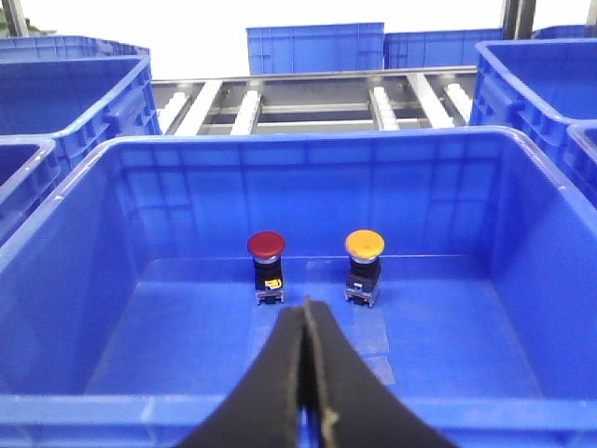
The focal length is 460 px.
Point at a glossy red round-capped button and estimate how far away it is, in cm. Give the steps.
Pixel: (266, 245)
Edge pixels: (247, 245), (284, 245)
Size in the image = 284 - 247 = 37 px
Real size: about 3.8 cm
Depth = focal length * real size / size in the image = 460 * 3.8 / 37 = 47.2 cm
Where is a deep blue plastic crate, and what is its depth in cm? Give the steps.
Pixel: (320, 47)
Edge pixels: (249, 51), (382, 46)
Size in the image = sqrt((382 - 249)^2 + (51 - 46)^2) = 133 px
Real size: about 42.3 cm
Depth = focal length * real size / size in the image = 460 * 42.3 / 133 = 146.3 cm
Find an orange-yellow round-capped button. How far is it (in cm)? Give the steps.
Pixel: (366, 245)
Edge pixels: (345, 244), (383, 244)
Size in the image = 383 - 345 = 38 px
Real size: about 3.7 cm
Depth = focal length * real size / size in the image = 460 * 3.7 / 38 = 44.8 cm
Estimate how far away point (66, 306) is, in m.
0.39
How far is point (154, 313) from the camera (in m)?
0.50
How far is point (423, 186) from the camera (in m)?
0.50
